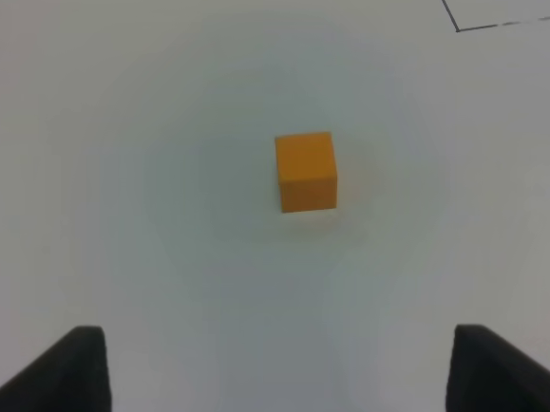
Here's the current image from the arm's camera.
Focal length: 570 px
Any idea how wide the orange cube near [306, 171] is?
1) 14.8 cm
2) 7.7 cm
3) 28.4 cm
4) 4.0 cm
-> 4)
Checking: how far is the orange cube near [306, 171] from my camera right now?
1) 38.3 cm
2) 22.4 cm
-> 1)
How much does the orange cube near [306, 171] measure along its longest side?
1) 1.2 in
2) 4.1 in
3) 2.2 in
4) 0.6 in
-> 3)
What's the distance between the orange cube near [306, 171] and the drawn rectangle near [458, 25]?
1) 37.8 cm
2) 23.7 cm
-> 2)
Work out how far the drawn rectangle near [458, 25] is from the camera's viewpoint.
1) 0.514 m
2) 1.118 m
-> 1)
